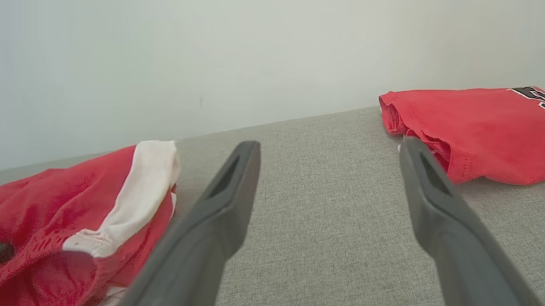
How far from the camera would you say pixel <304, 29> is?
~56.3 centimetres
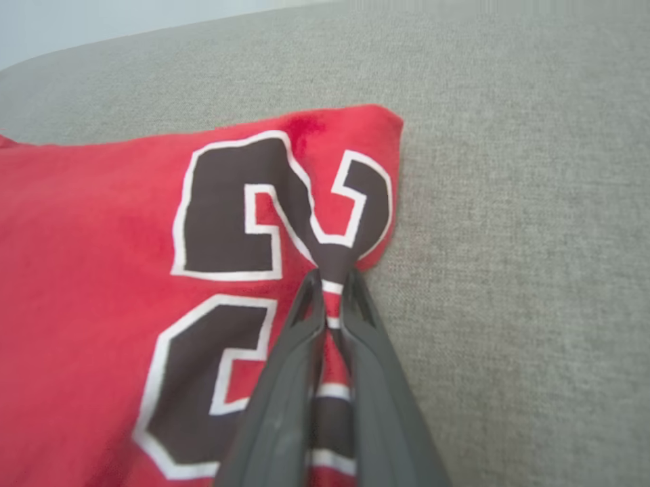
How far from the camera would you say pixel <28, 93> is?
~30.0 centimetres
